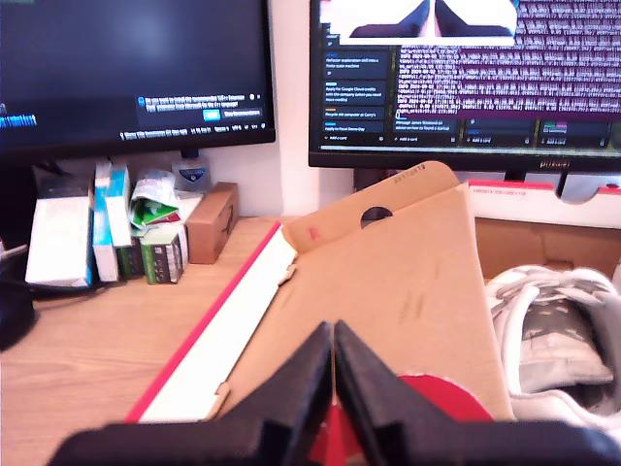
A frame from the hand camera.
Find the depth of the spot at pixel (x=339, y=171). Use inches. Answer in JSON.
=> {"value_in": 24.9}
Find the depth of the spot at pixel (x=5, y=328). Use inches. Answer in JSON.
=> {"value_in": 14.9}
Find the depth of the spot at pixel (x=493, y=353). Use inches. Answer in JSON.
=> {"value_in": 8.1}
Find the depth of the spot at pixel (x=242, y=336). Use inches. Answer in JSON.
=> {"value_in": 14.5}
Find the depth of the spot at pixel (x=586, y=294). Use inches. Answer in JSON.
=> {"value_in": 11.3}
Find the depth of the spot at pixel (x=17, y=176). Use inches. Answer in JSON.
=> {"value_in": 19.2}
